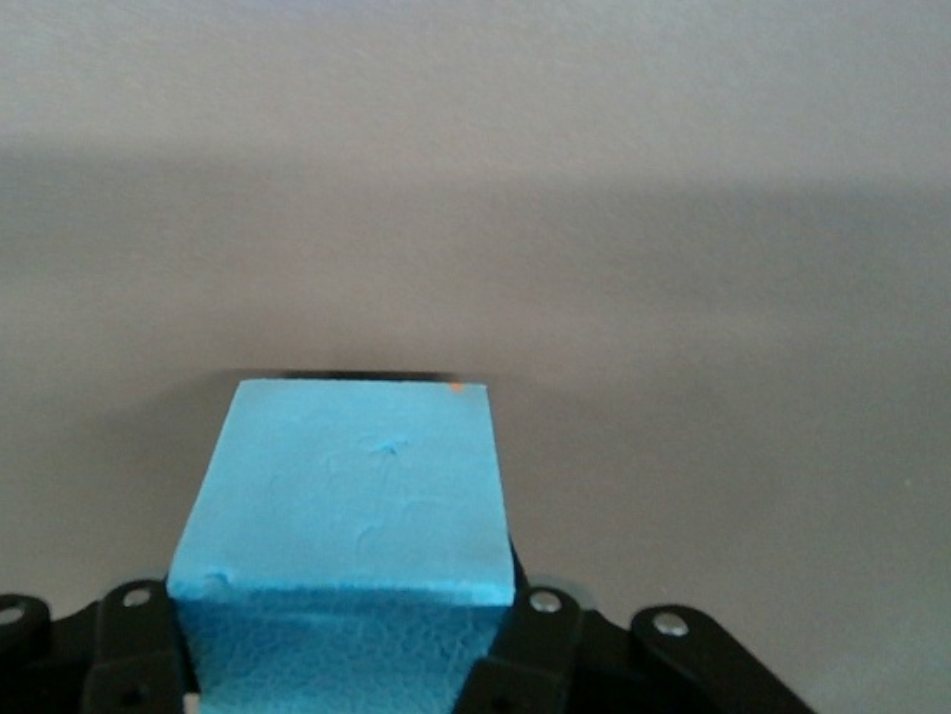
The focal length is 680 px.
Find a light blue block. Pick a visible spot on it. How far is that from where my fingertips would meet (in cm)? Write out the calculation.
Where the fingertips would meet: at (358, 559), depth ≈ 16.4 cm
Light blue block: at (344, 575), depth ≈ 11.4 cm
Forward = object depth − fingertip depth = 11.4 − 16.4 = -5.0 cm
Right of the fingertips ≈ 0.1 cm
Down from the fingertips ≈ -1.6 cm
Distance = √(forward² + right² + down²) = √((-5.0)² + 0.1² + (-1.6)²) = 5.3 cm
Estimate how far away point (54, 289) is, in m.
0.158
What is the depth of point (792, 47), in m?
0.143
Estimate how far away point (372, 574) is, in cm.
11.5
